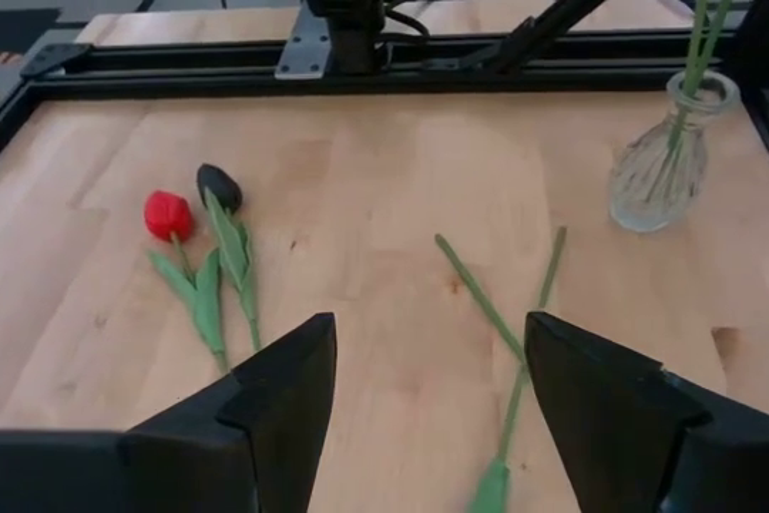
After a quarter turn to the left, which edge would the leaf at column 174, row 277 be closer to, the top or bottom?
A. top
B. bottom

B. bottom

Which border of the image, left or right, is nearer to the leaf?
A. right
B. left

B. left

